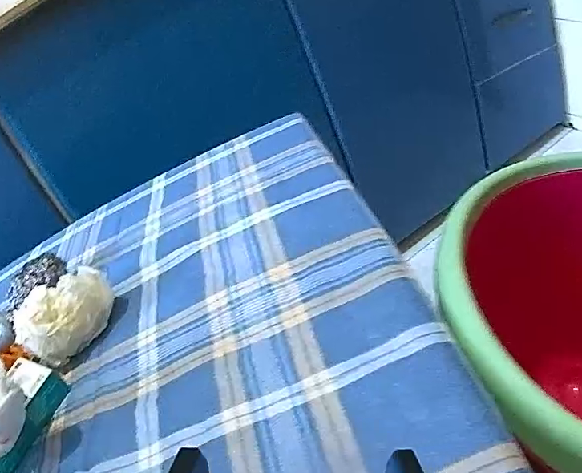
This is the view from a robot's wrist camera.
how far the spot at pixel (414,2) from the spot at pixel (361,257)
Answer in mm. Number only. 803
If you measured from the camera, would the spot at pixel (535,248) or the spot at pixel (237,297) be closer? spot at pixel (237,297)
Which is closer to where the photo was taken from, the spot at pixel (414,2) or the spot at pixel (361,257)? spot at pixel (361,257)
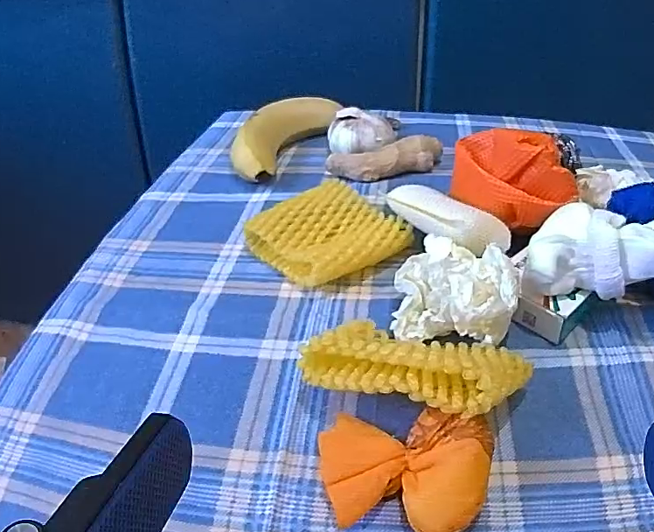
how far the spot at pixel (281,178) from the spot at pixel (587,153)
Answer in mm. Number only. 271
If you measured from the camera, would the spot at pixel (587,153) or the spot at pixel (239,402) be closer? spot at pixel (239,402)
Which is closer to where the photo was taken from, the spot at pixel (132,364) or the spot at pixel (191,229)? spot at pixel (132,364)
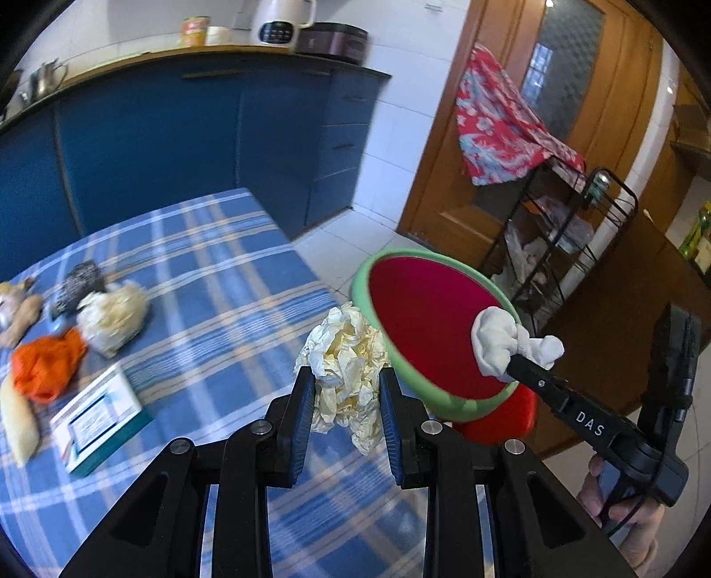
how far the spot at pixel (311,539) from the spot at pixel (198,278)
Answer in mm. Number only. 245
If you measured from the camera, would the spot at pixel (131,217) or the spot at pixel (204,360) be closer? spot at pixel (204,360)
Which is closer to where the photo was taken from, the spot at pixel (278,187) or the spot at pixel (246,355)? spot at pixel (246,355)
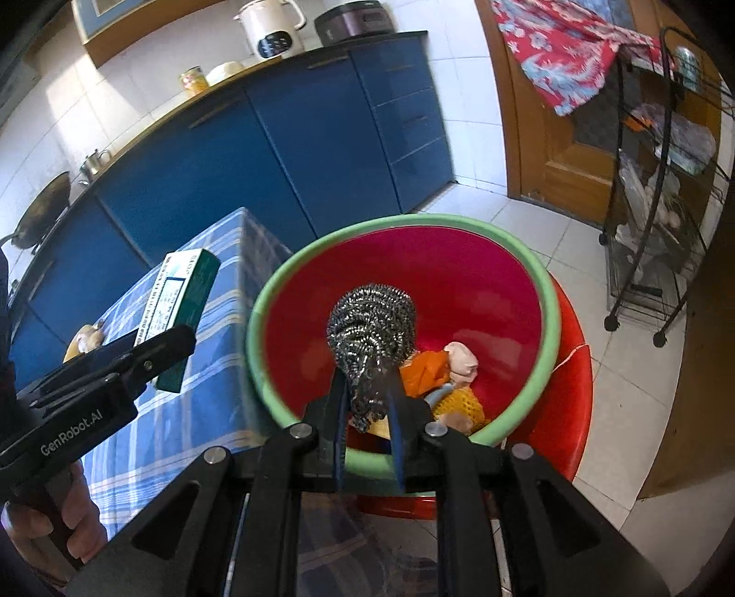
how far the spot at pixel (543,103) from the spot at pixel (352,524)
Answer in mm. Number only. 1207
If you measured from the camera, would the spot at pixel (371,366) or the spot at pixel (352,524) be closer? spot at pixel (371,366)
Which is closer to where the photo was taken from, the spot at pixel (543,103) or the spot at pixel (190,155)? spot at pixel (190,155)
